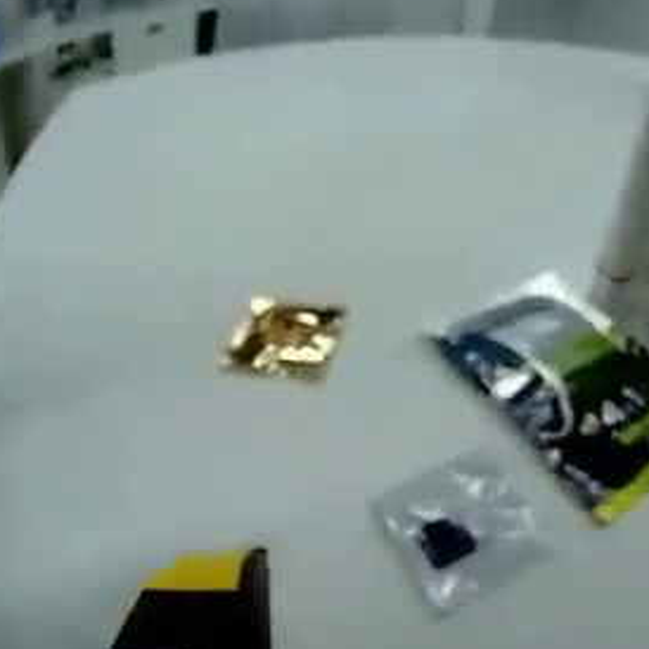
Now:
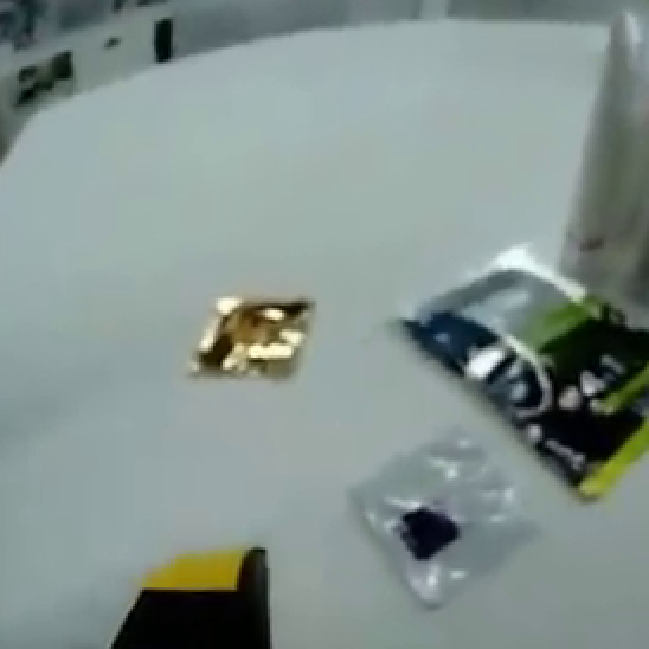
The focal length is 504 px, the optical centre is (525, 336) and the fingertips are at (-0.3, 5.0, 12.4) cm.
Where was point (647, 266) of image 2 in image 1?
out of view
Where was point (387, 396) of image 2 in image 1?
[412, 409]
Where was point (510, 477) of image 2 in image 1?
[528, 497]
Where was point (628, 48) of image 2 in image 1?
out of view
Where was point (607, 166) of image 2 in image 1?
[643, 205]
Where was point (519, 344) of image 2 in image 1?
[545, 369]
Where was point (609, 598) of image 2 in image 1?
[614, 619]
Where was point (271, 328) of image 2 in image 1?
[304, 331]
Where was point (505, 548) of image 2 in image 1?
[519, 564]
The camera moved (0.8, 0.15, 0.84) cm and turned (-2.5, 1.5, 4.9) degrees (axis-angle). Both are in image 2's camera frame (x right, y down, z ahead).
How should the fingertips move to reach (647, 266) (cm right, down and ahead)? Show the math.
Match in image 1: out of view, so can't triangulate
Depth ~ 31.1 cm
Right of the camera ~ 7.7 cm
Down from the camera ~ -4.4 cm
Offset = (right, down, depth) - fingertips = (7.7, -4.4, 31.1) - (-0.3, 5.0, 12.4) = (8.0, -9.4, 18.7) cm
Would the fingertips close on that exact spot? no
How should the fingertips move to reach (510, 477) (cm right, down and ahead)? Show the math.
Match in image 1: (528, 497)
Lens distortion: small
With the camera's turn undone = (528, 497) rotated by (2.5, -1.5, -4.9) degrees = (527, 473)
Shift in x = 527 - 510 = 17 px
Pixels from centre = 527 - 525 = 2 px
Depth = (focal length * move right - pixels from centre * move ahead) / shift = (504 * 0.8 - 2 * 0.84) / 17 = (403.2 - 1.68) / 17 = 401.52 / 17 = 23.6 cm
Right of the camera ~ -0.7 cm
Down from the camera ~ 6.8 cm
Offset = (right, down, depth) - fingertips = (-0.7, 6.8, 23.6) - (-0.3, 5.0, 12.4) = (-0.4, 1.8, 11.2) cm
Would the fingertips close on that exact spot? no
